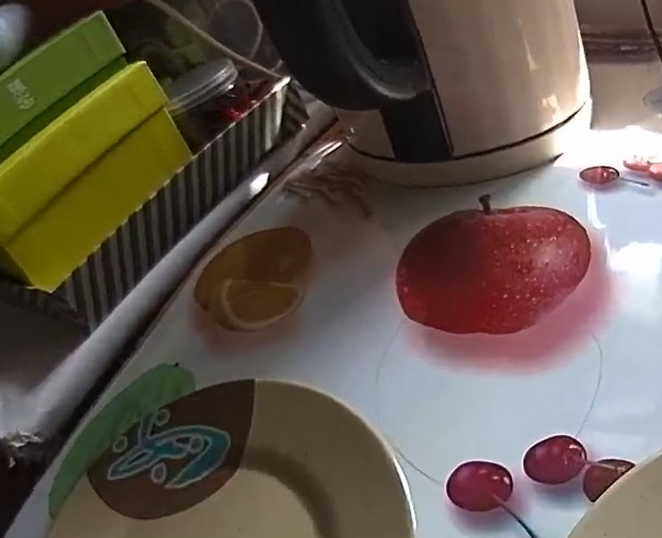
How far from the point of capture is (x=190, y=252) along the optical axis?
0.381 metres

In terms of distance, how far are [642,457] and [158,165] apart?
34.6 cm

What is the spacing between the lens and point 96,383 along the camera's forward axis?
0.332m

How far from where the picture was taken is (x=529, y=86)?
0.276 m

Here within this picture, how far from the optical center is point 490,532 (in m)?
0.161

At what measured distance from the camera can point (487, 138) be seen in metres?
0.285

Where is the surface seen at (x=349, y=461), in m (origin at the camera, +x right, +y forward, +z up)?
(0.005, 0.177, -0.058)

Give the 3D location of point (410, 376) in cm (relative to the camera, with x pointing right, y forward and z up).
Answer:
(2.9, 21.8, -3.9)

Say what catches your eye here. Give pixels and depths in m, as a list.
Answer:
- fruit-print table (661, 273): 0.212 m

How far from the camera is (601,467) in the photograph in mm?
162

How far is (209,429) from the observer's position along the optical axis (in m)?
0.214

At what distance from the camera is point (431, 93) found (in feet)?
0.899

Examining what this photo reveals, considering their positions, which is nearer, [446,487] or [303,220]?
[446,487]

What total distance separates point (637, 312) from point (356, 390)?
109mm

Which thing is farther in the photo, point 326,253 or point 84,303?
point 84,303

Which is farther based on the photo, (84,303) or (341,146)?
(341,146)

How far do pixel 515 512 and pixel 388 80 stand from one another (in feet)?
0.568

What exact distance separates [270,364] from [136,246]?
0.148 metres
